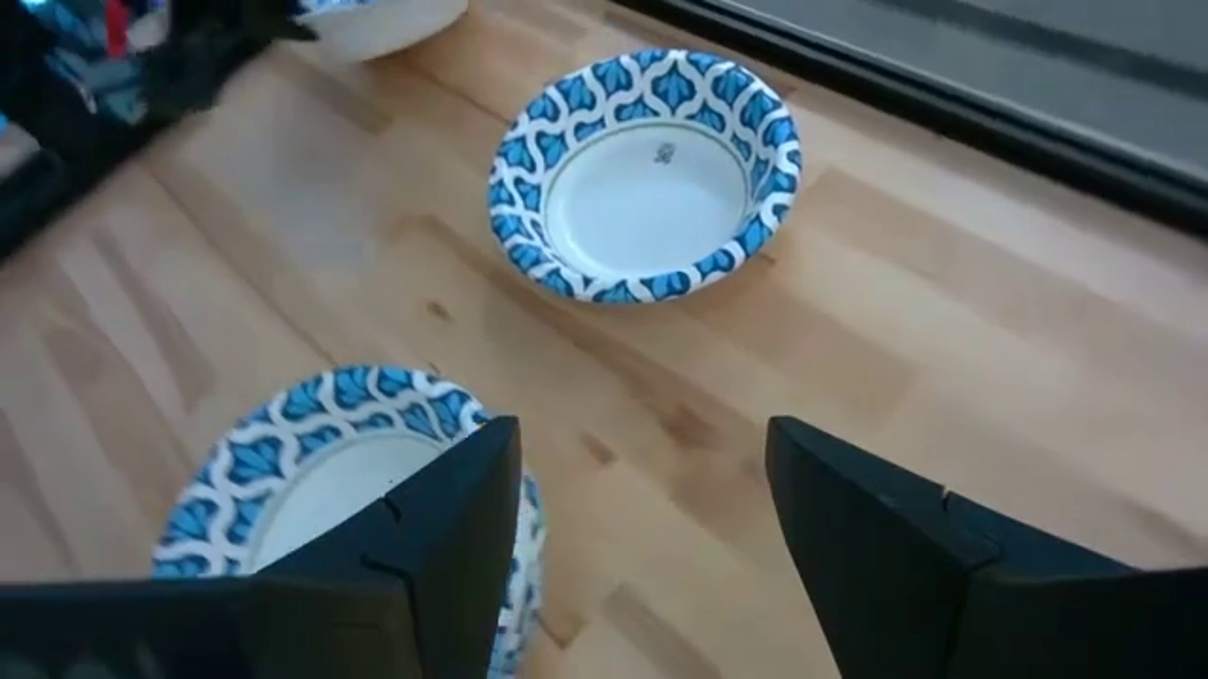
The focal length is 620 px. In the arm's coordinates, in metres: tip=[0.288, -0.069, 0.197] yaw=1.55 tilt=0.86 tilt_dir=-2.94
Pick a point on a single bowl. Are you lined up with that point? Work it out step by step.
Single bowl: pixel (650, 174)
Going straight down, the gripper lands at: (732, 575)
Gap right in the image ≈ -0.031 m
Gap up in the image ≈ 0.246 m
Image right, in the arm's axes = (cos(yaw), sin(yaw)) = (cos(1.55), sin(1.55)) = (0.021, 1.000)
Image up, in the arm's axes = (-sin(yaw), cos(yaw)) = (-1.000, 0.021)
Move = gap right × image right + gap up × image up = -0.031 × (0.021, 1.000) + 0.246 × (-1.000, 0.021) = (-0.247, -0.026) m
New position = tip + move = (0.288, -0.069) + (-0.247, -0.026) = (0.041, -0.095) m
Length of the move = √((-0.247)² + (-0.026)²) = 0.248 m
Lined up (within 0.02 m)? 0.248 ≥ 0.02, so no
